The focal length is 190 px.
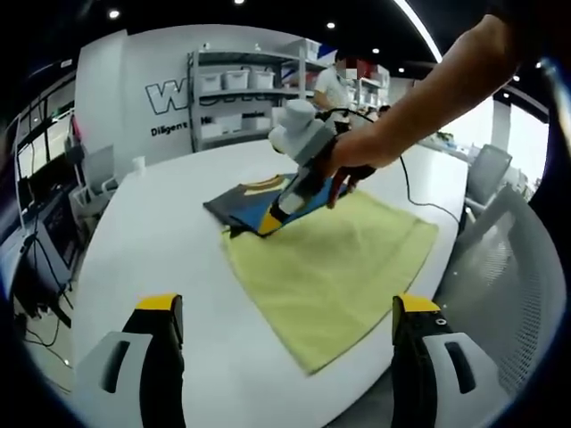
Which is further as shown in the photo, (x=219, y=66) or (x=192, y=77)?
(x=219, y=66)

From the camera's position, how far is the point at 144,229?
317 millimetres

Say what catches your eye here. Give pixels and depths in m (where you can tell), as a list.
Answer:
- folded garment [239,201]: 0.405 m
- yellow-green template cloth [335,263]: 0.252 m
- black cable [431,205]
- round white table [153,241]: 0.287 m
- mesh chair [500,259]

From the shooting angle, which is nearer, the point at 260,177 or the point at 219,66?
the point at 260,177

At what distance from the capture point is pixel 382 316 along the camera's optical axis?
0.173 m

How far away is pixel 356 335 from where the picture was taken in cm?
15.7

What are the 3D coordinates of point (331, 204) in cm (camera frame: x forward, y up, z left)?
(29.6, 1.3, -6.7)

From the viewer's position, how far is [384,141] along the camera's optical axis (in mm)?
198

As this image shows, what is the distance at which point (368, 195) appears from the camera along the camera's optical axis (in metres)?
0.425

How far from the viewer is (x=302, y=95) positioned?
91.45 inches

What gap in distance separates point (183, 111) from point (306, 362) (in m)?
2.809

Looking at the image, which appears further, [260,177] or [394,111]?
[260,177]

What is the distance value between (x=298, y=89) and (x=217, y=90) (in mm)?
1156

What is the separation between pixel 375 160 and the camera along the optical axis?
0.726 feet

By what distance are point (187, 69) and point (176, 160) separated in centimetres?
203.5

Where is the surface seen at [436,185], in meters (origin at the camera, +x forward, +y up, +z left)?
(0.542, 0.104, -0.549)

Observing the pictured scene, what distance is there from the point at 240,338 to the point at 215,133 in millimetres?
2235

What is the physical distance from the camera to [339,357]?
0.454 feet
